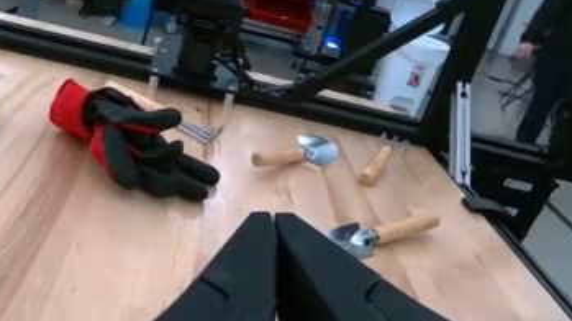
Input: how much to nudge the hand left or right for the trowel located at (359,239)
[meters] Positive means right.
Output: +0.11
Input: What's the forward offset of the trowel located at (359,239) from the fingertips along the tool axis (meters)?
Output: 0.32
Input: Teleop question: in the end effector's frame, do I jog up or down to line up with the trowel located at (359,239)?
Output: down
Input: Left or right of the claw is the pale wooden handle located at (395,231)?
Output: right
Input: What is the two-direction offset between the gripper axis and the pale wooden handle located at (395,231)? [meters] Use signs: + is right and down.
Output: [+0.15, +0.19]
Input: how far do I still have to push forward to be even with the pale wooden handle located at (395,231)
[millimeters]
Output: 346
